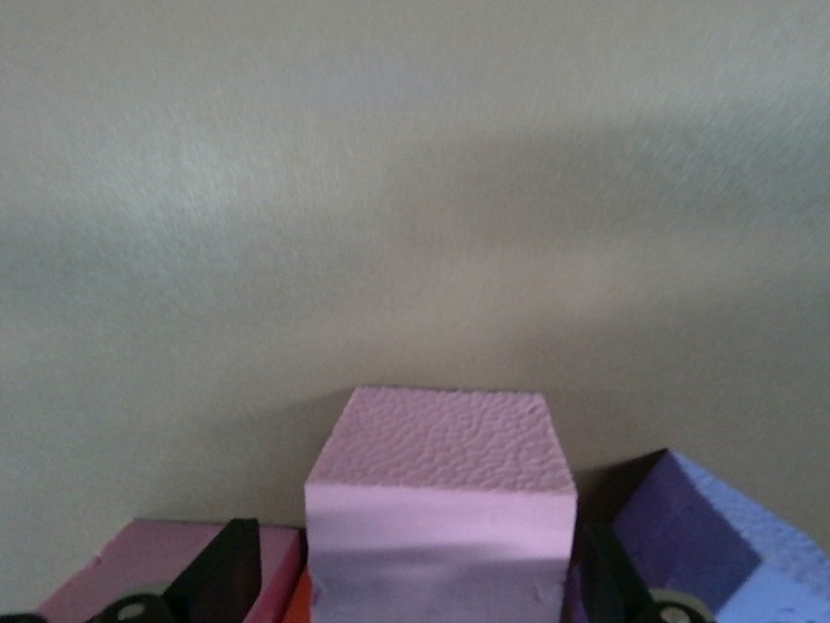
The gripper, to aim squarely at the pale pink block at pixel (439, 544), must move in the image up.
Centering the tool tip on the pale pink block at pixel (439, 544) calls for a sideways translation of 7 mm right.
The estimated depth of the pale pink block at pixel (439, 544) from the camera is 120 mm.
